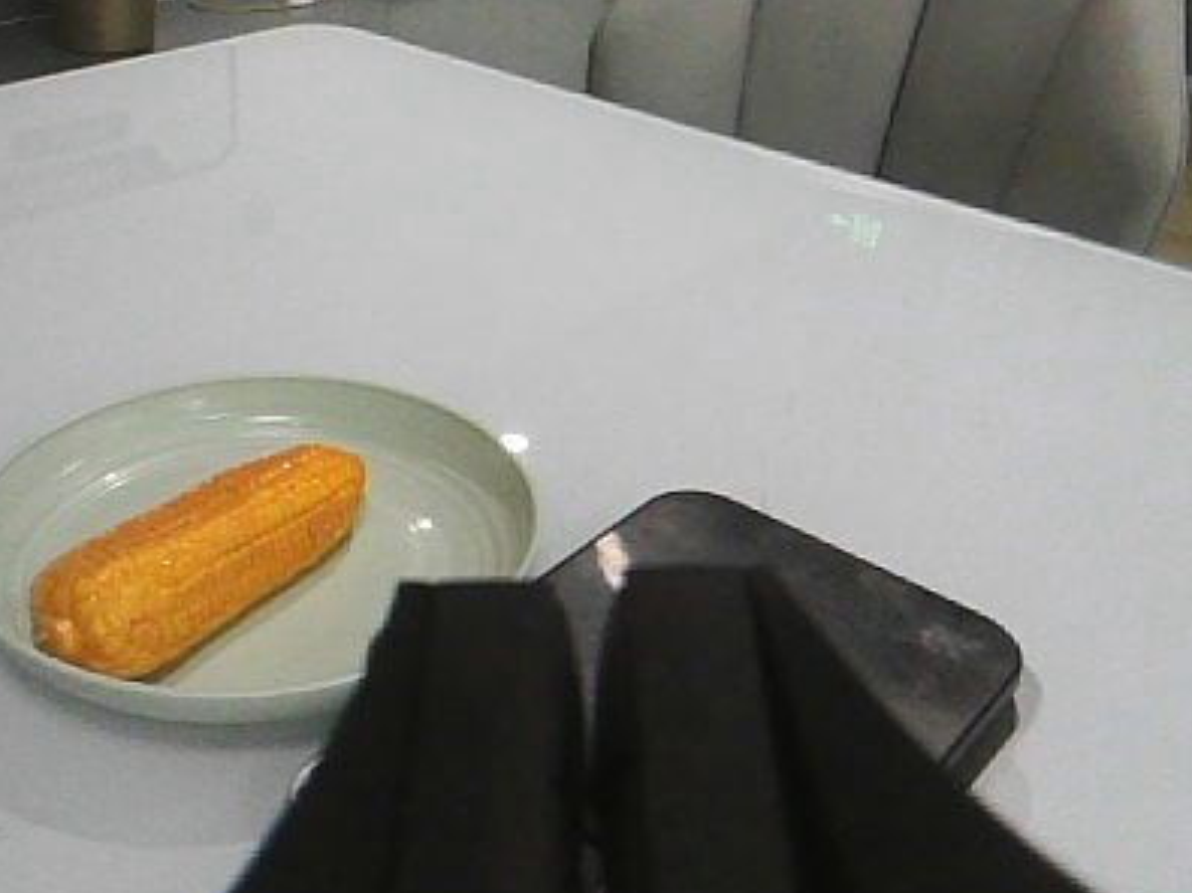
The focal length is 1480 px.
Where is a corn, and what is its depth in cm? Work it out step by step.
Position in the image: (197, 553)
Endpoints: (39, 650), (363, 488)
Size in pixels = √((363 − 39)² + (650 − 488)²) = 362 px
Physical size ≈ 12.3 cm
Distance from the camera = focal length × physical size / size in pixels = 1480 × 12.3 / 362 = 50.3 cm
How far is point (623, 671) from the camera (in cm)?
10.1
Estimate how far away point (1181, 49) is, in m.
1.075
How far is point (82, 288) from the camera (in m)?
0.739
